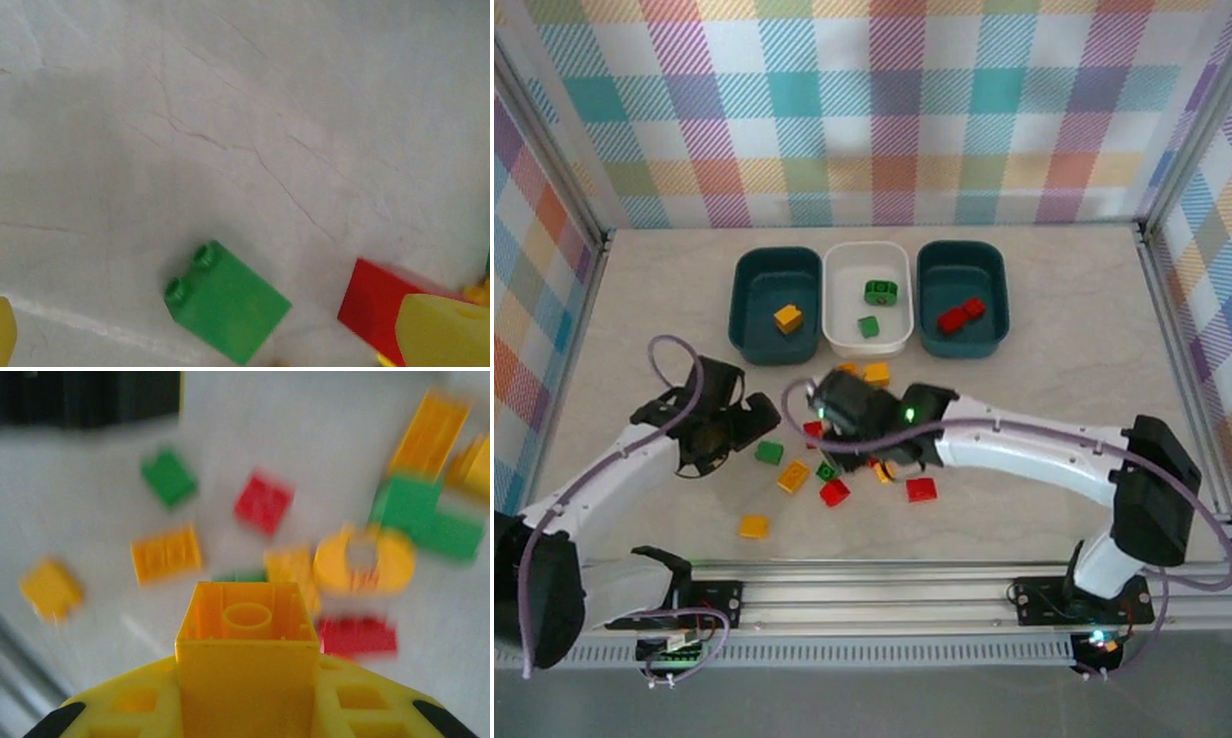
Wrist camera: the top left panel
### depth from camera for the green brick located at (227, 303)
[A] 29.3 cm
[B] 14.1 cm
[B]

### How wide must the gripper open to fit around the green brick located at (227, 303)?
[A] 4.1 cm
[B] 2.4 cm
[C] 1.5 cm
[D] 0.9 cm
[A]

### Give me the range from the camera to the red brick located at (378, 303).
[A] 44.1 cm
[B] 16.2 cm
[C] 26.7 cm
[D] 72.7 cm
[B]

